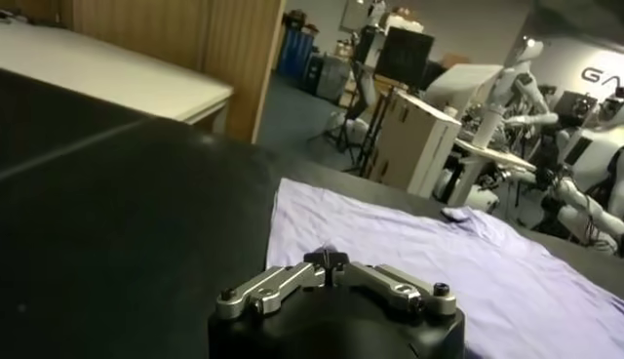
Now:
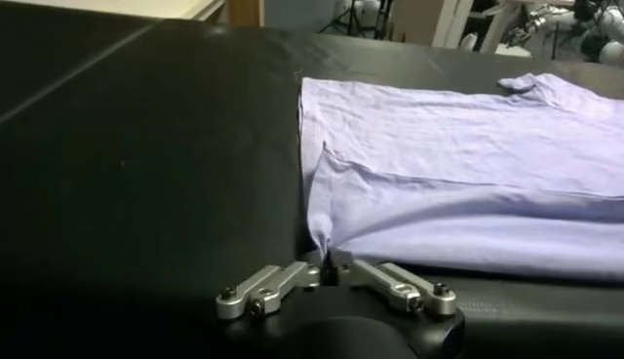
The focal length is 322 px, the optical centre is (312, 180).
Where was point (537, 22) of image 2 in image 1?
[504, 174]
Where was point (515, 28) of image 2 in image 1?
[485, 175]
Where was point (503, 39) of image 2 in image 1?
[476, 182]
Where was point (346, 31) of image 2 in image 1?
[335, 143]
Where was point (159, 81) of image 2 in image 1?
[123, 188]
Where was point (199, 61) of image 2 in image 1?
[176, 172]
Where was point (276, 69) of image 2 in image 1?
[254, 195]
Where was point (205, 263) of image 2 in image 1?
out of view
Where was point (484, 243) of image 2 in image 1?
out of view
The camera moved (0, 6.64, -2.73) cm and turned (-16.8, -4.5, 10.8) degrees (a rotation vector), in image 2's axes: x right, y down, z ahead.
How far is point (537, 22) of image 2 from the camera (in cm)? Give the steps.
In image 1: (504, 174)
Lens distortion: small
Without the rotation = (504, 174) rotated by (16.8, 4.5, -10.8) degrees = (541, 29)
Disparity in y = 29 - 22 = 7 px, too small to triangulate
Estimated depth: about 193.5 cm
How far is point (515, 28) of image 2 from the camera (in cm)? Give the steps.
In image 1: (485, 175)
Lens distortion: small
Without the rotation = (485, 175) rotated by (16.8, 4.5, -10.8) degrees = (518, 35)
Disparity in y = 35 - 28 = 7 px, too small to triangulate
Estimated depth: about 207.9 cm
